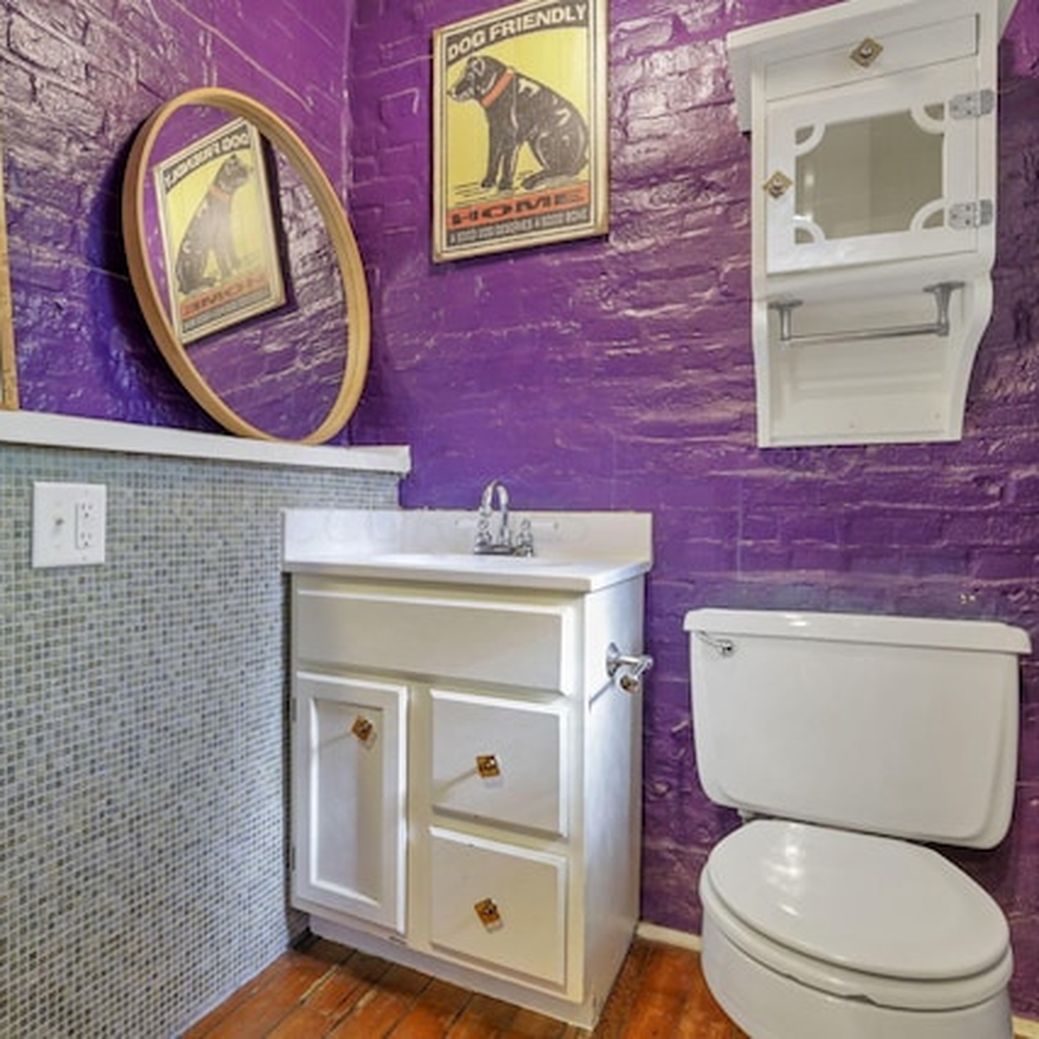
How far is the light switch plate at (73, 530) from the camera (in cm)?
112.1
